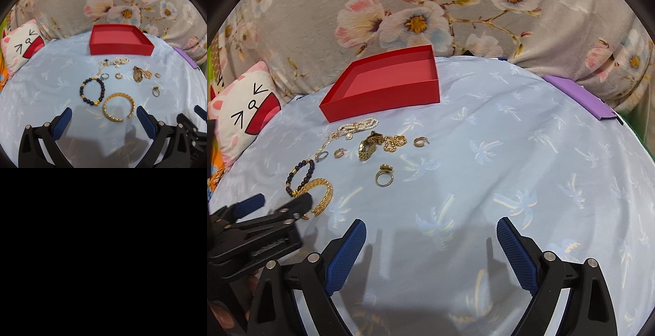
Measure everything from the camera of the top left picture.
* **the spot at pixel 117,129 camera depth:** 11 centimetres
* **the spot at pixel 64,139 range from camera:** 10 centimetres
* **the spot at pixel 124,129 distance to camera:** 11 centimetres
